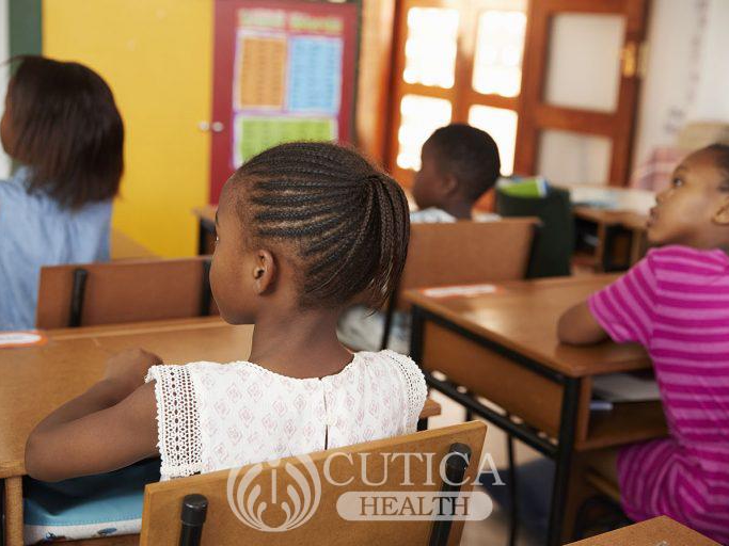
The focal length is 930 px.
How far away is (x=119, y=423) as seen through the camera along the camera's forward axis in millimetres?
1109

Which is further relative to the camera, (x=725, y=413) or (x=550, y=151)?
(x=550, y=151)

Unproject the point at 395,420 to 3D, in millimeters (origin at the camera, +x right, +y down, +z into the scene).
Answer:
(42, 202, 1272)

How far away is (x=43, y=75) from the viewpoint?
85.7 inches

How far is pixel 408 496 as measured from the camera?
3.74 feet

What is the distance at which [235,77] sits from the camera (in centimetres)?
461

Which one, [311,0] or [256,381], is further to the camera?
[311,0]

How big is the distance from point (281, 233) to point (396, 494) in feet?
1.14

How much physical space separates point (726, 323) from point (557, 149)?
4.28 m

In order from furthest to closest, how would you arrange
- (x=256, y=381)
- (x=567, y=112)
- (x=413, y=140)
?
(x=413, y=140) > (x=567, y=112) > (x=256, y=381)

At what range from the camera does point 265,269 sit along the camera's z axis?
1.16 metres

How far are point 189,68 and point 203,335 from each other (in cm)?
289

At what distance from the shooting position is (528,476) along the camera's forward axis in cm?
309

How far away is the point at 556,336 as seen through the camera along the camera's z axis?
6.85 feet

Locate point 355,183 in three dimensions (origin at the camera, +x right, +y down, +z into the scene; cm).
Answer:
(-1, -11, 115)

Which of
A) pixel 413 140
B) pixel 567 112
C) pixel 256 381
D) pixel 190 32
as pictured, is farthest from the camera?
pixel 413 140

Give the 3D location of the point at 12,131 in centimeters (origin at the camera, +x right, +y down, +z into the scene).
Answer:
(-83, -33, 218)

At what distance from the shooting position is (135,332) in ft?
6.09

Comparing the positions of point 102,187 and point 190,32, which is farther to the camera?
point 190,32

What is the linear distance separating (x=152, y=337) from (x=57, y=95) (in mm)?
711

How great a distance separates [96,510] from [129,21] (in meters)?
3.31

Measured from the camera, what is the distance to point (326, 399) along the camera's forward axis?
1.18 meters

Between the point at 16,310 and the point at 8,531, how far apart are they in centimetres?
109
